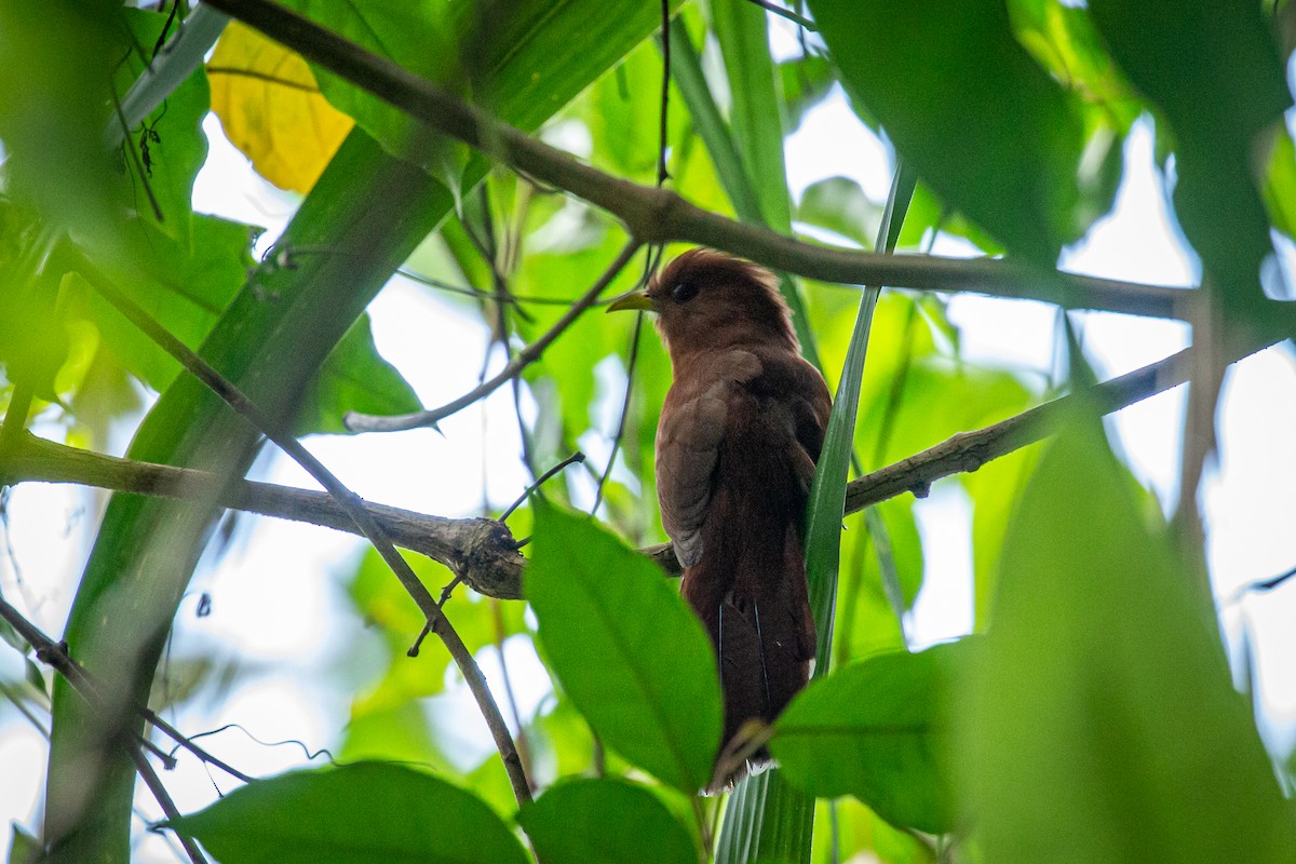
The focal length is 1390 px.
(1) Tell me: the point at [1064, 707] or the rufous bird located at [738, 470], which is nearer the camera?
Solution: the point at [1064, 707]
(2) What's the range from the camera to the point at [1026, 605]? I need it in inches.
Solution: 8.7 inches
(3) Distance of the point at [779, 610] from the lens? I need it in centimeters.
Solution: 54.4 centimeters
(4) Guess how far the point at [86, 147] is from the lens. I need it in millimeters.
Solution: 232 millimeters
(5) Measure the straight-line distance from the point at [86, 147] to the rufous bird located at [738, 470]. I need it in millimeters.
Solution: 401 millimeters
